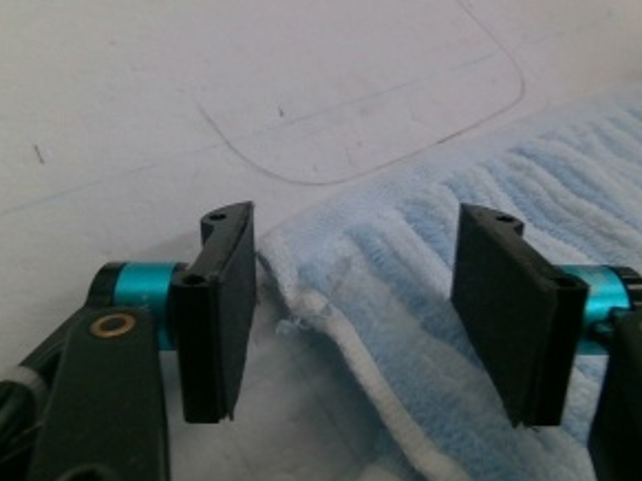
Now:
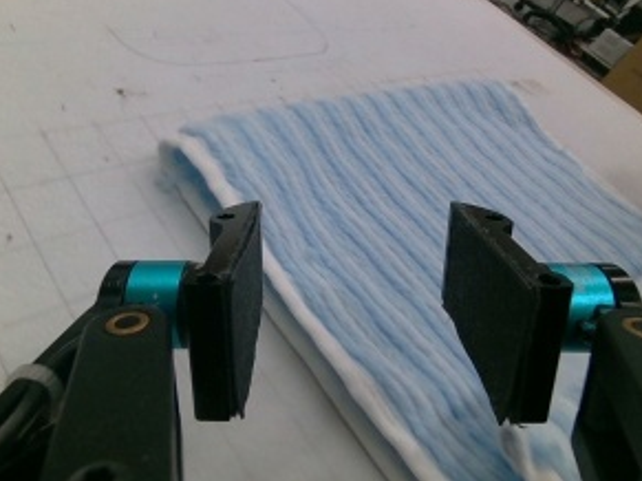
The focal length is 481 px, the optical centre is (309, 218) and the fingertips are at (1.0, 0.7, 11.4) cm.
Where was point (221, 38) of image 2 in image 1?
[382, 100]
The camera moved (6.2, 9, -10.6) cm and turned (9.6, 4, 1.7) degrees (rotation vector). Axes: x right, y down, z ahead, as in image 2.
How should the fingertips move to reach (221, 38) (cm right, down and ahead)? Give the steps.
Match in image 1: (382, 100)
Lens distortion: small
With the camera's turn undone = (382, 100) rotated by (-9.6, -4, -1.7) degrees = (344, 182)
Parallax in y = 182 - 38 = 144 px
Pixels from centre = 182 - 218 = -36 px
Depth = (focal length × move down - pixels from centre × move ahead) / parallax = (481 × 9 - (-36) × (-10.6)) / 144 = (4329 - 381.6) / 144 = 3947.4 / 144 = 27.4 cm
Right of the camera = (x - centre x) × depth / focal length = (221 - 309) × 27.4 / 481 = -5.0 cm
Down from the camera = (y - centre y) × depth / focal length = (38 - 218) × 27.4 / 481 = -10.3 cm
Offset = (right, down, depth) - fingertips = (-5.0, -10.3, 27.4) - (1.0, 0.7, 11.4) = (-6.0, -11.0, 16.0) cm
Is that point where the fingertips would close? no
